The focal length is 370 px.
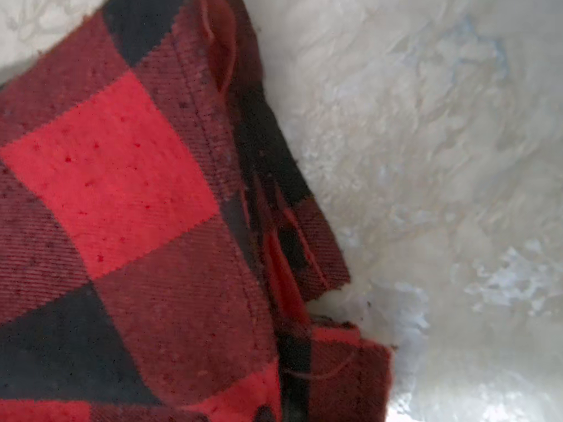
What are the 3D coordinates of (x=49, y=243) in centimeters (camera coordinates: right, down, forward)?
(-7.1, 1.0, 11.5)

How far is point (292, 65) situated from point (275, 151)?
0.086ft

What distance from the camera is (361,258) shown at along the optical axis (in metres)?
0.120

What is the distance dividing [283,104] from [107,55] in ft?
0.173

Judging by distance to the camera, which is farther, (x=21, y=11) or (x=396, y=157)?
(x=21, y=11)

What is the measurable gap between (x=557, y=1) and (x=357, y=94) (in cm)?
5.7

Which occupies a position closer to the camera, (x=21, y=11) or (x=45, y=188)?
(x=45, y=188)

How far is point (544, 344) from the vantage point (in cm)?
11.0

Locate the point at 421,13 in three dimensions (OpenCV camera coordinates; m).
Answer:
(0.041, -0.055, 0.113)

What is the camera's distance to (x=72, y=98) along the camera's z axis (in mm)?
105

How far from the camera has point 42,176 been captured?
112 mm

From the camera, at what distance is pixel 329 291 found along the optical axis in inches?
4.82

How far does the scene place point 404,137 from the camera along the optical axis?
4.55 inches

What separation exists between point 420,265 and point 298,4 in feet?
0.281

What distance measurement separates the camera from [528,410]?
0.365 ft

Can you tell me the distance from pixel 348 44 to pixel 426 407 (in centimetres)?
10.9

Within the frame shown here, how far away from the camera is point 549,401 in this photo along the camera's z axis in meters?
0.110

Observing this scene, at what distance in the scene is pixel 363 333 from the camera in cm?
12.1

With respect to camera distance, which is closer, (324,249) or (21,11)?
(324,249)

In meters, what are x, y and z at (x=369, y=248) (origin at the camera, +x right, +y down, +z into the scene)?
(0.028, 0.011, 0.120)

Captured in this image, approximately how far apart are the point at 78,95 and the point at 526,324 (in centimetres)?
14.2
